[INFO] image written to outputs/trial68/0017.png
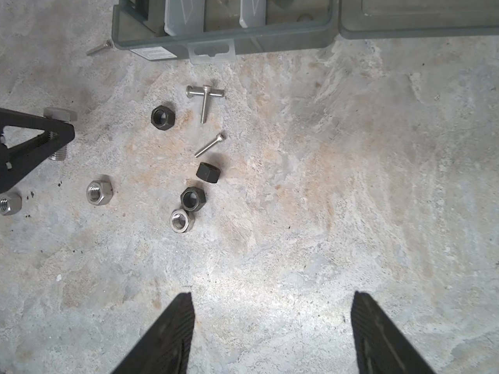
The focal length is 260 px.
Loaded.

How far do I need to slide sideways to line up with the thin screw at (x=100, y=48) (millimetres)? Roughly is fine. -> 194 to the left
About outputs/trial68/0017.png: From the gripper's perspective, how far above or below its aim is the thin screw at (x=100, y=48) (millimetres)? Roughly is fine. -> 56 up
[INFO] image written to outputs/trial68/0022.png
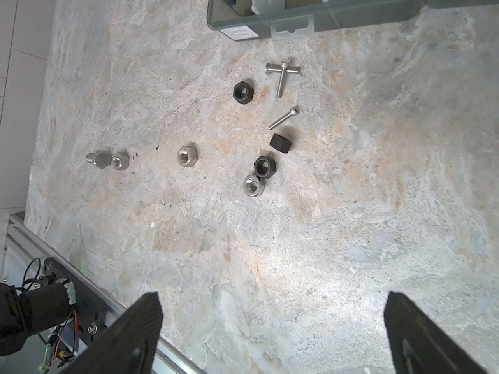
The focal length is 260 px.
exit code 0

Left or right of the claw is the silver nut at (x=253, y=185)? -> left
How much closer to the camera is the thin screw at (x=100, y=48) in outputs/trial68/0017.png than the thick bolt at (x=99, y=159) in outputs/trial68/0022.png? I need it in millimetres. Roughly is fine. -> 122
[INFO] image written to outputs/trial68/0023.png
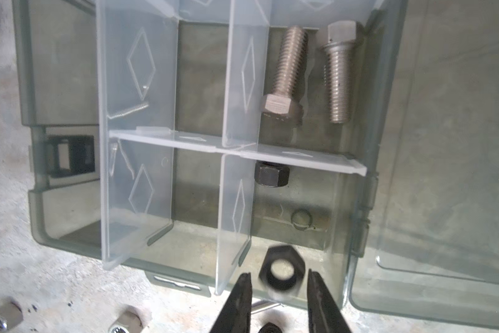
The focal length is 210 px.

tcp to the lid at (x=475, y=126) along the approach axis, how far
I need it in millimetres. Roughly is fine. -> 63
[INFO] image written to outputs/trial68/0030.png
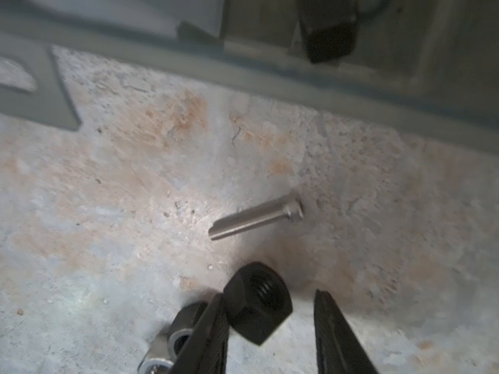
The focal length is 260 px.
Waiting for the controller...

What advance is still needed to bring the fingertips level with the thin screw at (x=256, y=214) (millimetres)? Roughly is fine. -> 13
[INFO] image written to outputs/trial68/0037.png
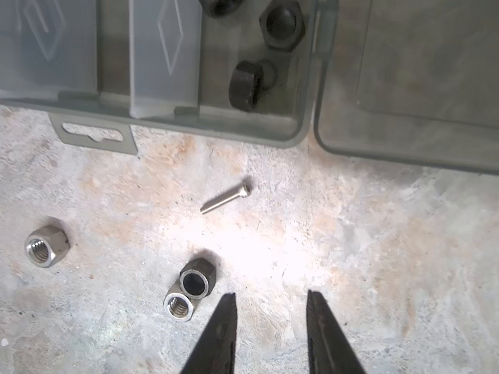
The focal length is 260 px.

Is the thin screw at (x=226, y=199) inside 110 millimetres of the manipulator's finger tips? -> Yes.
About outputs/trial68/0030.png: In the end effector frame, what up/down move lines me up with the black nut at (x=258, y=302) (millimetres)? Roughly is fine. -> 9 up
